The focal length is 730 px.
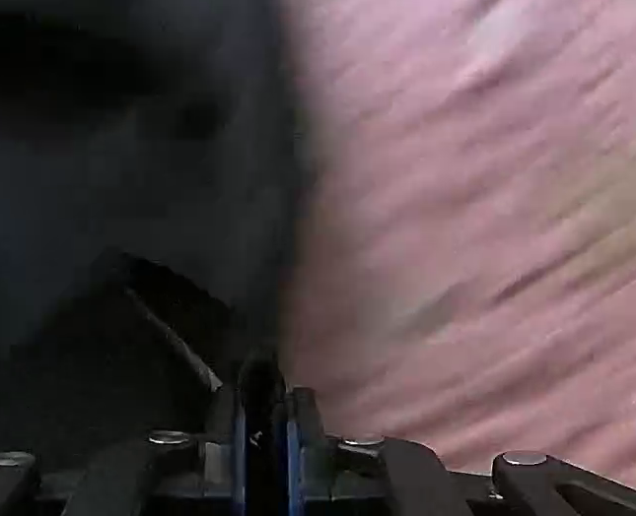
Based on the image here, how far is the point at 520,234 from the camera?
218 mm

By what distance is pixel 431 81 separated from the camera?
0.246 metres

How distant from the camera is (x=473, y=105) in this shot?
9.38 inches

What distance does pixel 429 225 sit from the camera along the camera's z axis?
0.227 meters

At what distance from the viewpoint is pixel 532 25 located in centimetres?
24.7

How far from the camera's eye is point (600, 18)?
0.803 ft

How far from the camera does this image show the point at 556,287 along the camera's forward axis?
20.9cm

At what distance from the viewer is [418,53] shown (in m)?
0.251

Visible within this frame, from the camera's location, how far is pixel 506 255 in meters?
0.217
